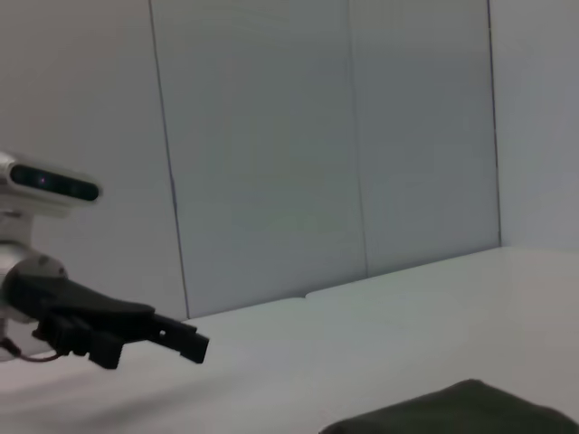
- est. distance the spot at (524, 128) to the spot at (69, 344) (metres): 1.064
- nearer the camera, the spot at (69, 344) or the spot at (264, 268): spot at (69, 344)
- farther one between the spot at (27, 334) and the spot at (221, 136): spot at (221, 136)
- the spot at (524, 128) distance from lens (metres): 1.211
